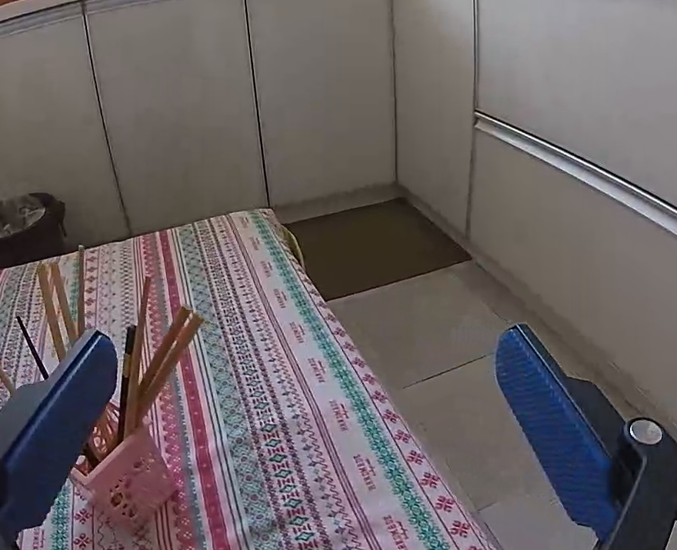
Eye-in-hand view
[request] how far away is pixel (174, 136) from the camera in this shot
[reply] 114.0 cm
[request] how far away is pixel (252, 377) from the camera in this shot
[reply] 51.6 cm
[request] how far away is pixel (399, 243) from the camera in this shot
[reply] 131.7 cm
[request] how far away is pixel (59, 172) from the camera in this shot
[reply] 106.9 cm
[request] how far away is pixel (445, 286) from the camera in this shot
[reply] 114.6 cm
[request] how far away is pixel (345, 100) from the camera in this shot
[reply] 125.4 cm
